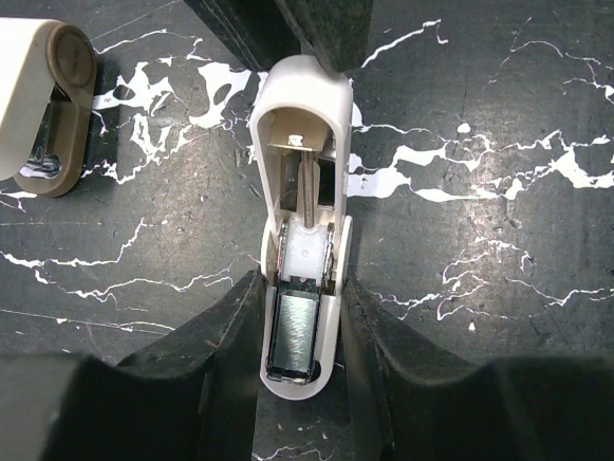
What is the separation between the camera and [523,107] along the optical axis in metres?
0.150

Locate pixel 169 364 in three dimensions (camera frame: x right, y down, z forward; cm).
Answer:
(-2.4, 2.3, 7.1)

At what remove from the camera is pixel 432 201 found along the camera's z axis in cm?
15.1

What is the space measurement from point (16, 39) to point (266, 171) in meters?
0.112

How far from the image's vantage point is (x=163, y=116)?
6.67 inches

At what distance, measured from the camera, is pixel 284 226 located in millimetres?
136

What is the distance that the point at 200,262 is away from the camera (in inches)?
6.36

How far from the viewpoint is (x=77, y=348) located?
0.165m

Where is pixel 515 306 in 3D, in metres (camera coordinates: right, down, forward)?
(0.073, 0.026, 0.144)

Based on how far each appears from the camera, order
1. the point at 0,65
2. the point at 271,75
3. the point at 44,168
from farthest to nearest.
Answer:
the point at 44,168 → the point at 0,65 → the point at 271,75

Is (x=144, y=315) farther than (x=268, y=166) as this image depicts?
Yes

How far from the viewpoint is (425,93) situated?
0.509 ft

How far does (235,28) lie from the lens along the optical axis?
9.0 centimetres

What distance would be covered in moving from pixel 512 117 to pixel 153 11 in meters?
0.151

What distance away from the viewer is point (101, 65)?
0.576 feet

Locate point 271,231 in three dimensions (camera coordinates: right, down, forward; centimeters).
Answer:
(-1.2, 0.0, 13.3)

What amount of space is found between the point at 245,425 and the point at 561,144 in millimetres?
140

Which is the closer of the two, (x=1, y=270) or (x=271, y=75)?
(x=271, y=75)

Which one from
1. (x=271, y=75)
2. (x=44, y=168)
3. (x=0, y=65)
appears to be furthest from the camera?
(x=44, y=168)

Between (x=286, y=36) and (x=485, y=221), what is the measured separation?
0.308 feet

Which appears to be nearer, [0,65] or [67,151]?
[0,65]

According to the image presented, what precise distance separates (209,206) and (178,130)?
0.113 ft

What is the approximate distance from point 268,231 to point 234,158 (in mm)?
44
